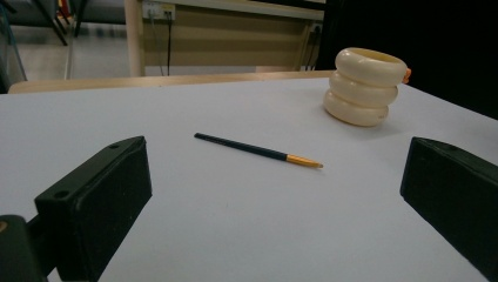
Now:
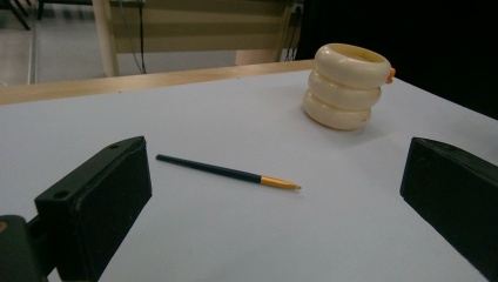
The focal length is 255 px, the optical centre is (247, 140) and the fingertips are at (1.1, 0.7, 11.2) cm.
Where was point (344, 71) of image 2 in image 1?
[363, 69]
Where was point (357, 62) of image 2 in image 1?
[375, 62]
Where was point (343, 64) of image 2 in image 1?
[362, 63]
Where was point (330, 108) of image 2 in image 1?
[350, 105]
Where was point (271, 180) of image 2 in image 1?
[296, 158]
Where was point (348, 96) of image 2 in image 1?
[366, 94]
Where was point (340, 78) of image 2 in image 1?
[359, 76]
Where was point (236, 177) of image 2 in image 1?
[264, 155]
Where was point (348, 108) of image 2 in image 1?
[366, 105]
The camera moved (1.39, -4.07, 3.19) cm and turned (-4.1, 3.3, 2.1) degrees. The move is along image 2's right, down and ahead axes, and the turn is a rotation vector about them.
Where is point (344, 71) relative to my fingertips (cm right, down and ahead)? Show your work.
Match in image 1: (363, 69)
Lens distortion: small
Without the rotation = (363, 69) rotated by (4.1, -3.3, -2.1) degrees = (345, 47)
Disparity in y = 47 − 71 = -24 px
Pixels from centre = 47 − 140 = -93 px
Depth = (focal length × move down − pixels from centre × move ahead) / disparity = (255 × (-4.07) − (-93) × 3.19) / (-24) = (-1037.85 − (-296.67)) / (-24) = -741.18 / (-24) = 30.9 cm
Right of the camera ≈ 11.9 cm
Down from the camera ≈ -8.5 cm
Offset = (right, down, depth) − fingertips = (11.9, -8.5, 30.9) − (1.1, 0.7, 11.2) = (10.8, -9.2, 19.7) cm
Between the fingers? no
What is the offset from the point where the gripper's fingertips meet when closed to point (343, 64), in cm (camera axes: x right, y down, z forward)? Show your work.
Match in image 1: (362, 63)
Lens distortion: small
Without the rotation = (362, 63) rotated by (4.1, -3.3, -2.1) degrees = (344, 41)
Disparity in y = 41 − 64 = -23 px
Pixels from centre = 41 − 140 = -99 px
Depth = (focal length × move down − pixels from centre × move ahead) / disparity = (255 × (-4.07) − (-99) × 3.19) / (-23) = (-1037.85 − (-315.81)) / (-23) = -722.04 / (-23) = 31.4 cm
Right of the camera = (x − centre x) × depth / focal length = (343 − 247) × 31.4 / 255 = 11.8 cm
Down from the camera = (y − centre y) × depth / focal length = (64 − 140) × 31.4 / 255 = -9.4 cm
Offset = (right, down, depth) − fingertips = (11.8, -9.4, 31.4) − (1.1, 0.7, 11.2) = (10.7, -10.1, 20.2) cm
Between the fingers? no
